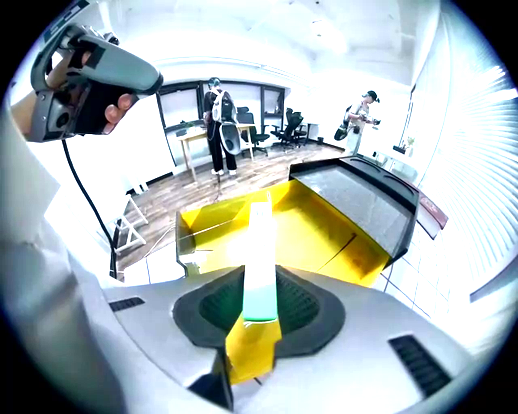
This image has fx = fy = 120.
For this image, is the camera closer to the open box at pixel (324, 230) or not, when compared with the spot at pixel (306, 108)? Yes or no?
Yes
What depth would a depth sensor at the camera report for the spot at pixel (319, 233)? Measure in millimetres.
Roughly 184 millimetres
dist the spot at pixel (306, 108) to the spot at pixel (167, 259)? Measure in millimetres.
Roughly 5217 millimetres
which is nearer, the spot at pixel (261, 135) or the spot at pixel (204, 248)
The spot at pixel (204, 248)
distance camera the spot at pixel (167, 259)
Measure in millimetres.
Roughly 156 millimetres
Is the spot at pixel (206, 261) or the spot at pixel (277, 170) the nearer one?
The spot at pixel (206, 261)
